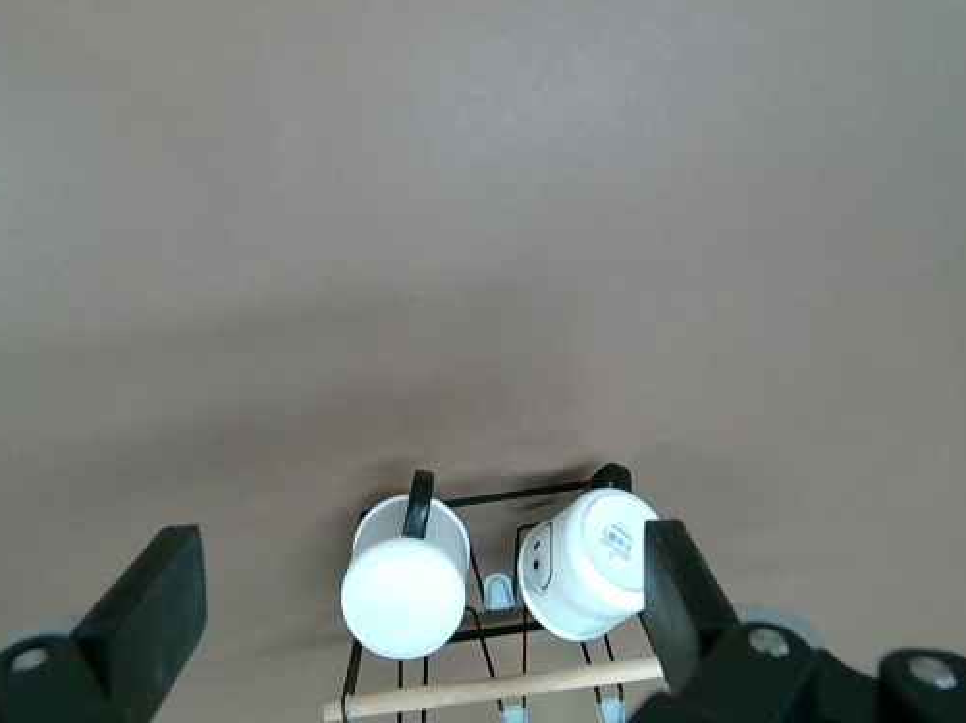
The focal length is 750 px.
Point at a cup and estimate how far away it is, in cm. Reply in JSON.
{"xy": [403, 587], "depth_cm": 51.9}
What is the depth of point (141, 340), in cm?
63.6
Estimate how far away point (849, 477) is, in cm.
66.8
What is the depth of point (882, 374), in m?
0.66
